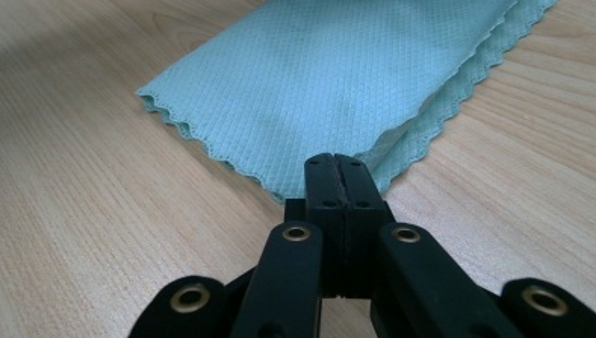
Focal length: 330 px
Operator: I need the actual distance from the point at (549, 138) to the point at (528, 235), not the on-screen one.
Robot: About 4.6cm apart.
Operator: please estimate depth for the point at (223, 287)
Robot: The point at (223, 287) sits about 6.2cm away.
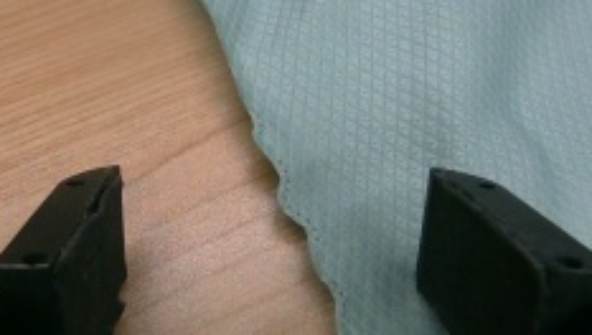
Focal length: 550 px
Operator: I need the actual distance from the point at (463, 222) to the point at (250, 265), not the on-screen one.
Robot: About 4.2cm apart.
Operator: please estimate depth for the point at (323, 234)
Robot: The point at (323, 234) sits about 11.1cm away.
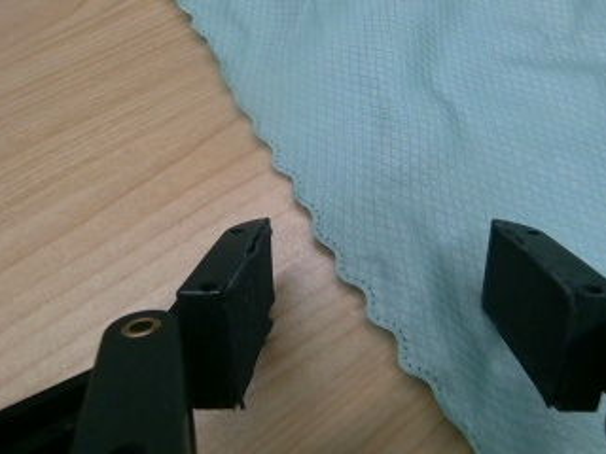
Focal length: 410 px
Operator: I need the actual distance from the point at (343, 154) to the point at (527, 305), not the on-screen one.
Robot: About 7.2cm apart.
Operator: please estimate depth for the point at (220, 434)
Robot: The point at (220, 434) sits about 9.5cm away.
